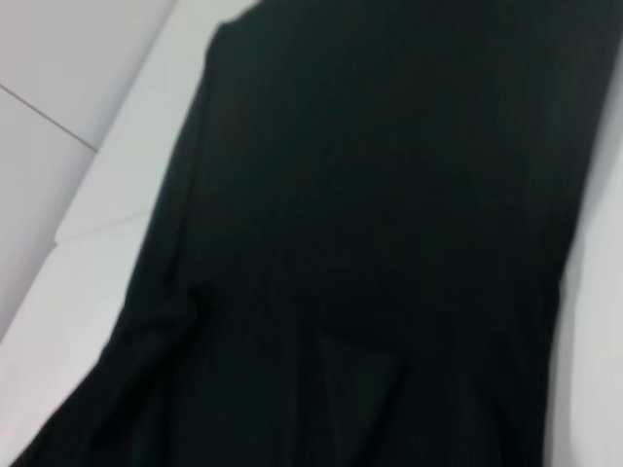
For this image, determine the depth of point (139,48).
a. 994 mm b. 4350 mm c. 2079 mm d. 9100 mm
a
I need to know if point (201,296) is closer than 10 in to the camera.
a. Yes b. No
b
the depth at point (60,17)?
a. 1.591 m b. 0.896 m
b
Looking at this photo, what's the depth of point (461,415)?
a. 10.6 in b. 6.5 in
a
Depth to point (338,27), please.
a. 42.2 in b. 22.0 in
b
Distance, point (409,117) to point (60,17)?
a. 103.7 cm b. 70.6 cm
b
